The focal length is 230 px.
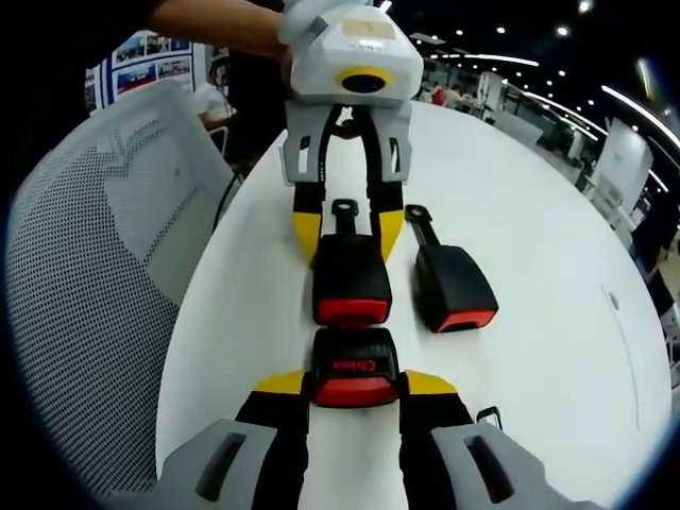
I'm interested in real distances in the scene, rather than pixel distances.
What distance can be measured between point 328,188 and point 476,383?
0.859 feet

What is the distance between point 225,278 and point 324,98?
6.45 inches

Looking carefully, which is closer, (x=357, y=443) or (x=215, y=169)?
(x=357, y=443)

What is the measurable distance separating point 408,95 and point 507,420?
0.781 ft

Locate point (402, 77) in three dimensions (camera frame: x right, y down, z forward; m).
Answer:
(0.031, -0.104, 0.091)

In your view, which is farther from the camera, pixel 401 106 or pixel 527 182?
pixel 527 182

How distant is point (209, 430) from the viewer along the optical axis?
4.7cm

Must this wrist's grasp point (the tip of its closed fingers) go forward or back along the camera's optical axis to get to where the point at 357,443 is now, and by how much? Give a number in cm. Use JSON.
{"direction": "back", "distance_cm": 2.0}

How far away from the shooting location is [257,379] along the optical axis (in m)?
0.128

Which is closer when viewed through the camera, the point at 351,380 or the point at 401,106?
the point at 351,380

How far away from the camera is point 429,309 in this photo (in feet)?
0.510

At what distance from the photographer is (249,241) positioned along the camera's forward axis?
208 millimetres

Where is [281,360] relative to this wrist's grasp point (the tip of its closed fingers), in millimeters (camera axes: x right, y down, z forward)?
(-49, 4, 13)

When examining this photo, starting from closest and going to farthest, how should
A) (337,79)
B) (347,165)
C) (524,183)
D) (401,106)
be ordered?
1. (337,79)
2. (401,106)
3. (347,165)
4. (524,183)

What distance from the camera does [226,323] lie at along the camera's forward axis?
15.2 cm

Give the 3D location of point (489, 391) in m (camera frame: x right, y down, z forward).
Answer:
(0.106, 0.095, 0.123)

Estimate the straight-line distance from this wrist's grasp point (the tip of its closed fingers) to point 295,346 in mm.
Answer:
44

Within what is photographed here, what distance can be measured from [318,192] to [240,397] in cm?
15.5

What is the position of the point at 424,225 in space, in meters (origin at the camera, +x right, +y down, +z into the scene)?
(0.081, -0.040, 0.225)

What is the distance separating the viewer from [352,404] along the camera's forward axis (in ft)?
0.352

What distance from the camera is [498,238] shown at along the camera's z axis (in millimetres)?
235

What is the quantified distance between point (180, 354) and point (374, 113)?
238 millimetres

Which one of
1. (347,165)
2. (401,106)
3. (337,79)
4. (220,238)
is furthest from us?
(347,165)

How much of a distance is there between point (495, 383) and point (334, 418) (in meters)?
0.122

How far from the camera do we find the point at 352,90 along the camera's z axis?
0.106m

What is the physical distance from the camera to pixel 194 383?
0.118 metres

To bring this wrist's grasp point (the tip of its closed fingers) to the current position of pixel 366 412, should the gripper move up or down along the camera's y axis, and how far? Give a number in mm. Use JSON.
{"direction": "down", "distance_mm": 32}
